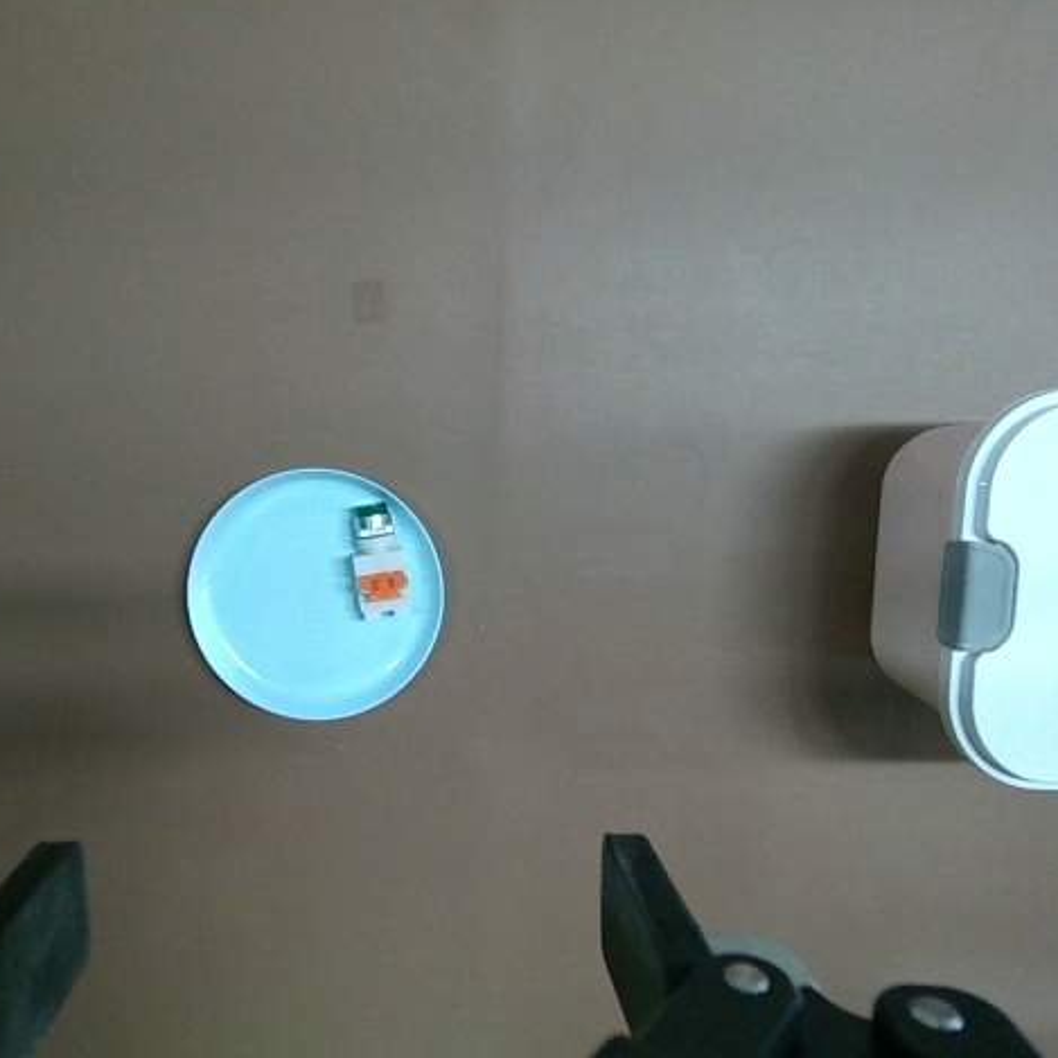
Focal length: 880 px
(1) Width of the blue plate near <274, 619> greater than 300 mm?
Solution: No.
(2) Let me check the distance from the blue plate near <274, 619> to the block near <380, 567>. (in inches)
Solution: roughly 3.6 in
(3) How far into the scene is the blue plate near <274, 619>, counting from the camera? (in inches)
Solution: The camera is 25.3 in from the blue plate near <274, 619>.
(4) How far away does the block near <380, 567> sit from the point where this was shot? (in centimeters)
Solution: It's roughly 61.5 cm from the lens.
